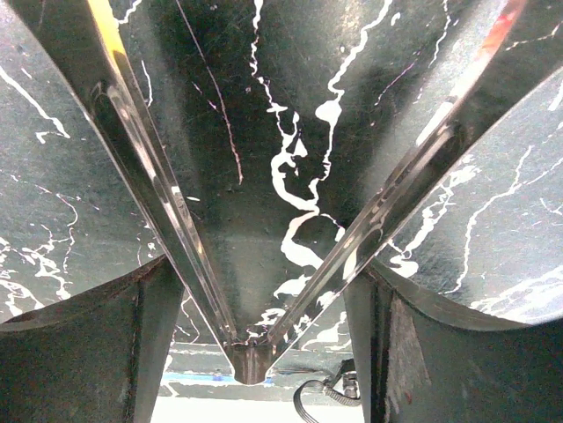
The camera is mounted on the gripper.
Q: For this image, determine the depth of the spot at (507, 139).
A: Around 10.6 cm.
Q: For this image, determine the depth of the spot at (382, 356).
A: Around 9.5 cm.
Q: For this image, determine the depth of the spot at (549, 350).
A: Around 4.3 cm.
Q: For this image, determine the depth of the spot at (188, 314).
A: Around 19.2 cm.
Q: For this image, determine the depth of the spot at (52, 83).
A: Around 9.2 cm.
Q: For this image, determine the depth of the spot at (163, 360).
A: Around 12.0 cm.
